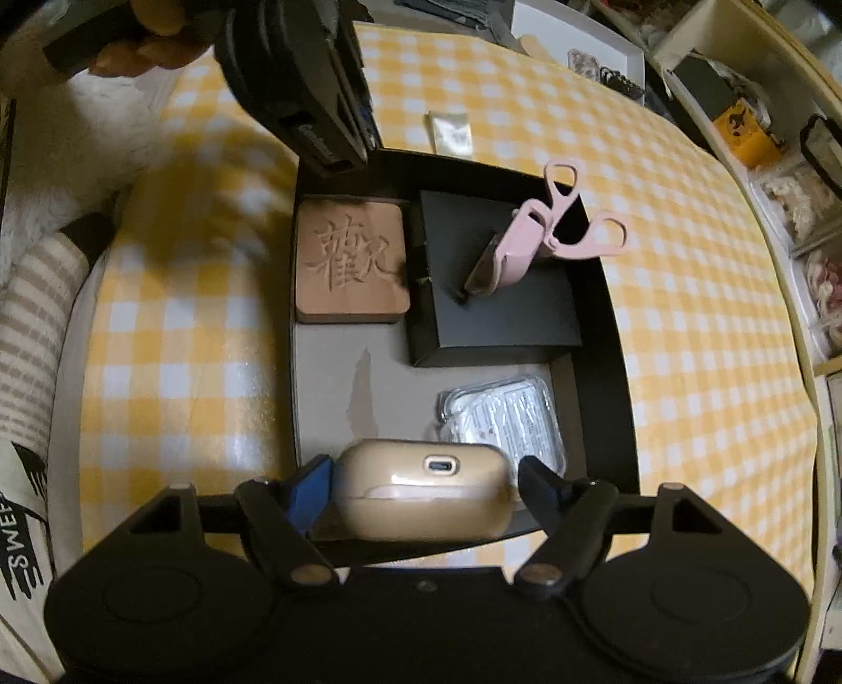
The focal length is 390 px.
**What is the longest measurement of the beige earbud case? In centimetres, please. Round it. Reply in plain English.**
Best guess, 6 cm.

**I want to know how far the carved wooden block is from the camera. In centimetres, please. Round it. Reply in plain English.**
It's roughly 22 cm from the lens.

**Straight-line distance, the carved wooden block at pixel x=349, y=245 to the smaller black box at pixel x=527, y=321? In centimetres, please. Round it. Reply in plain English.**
approx 11 cm

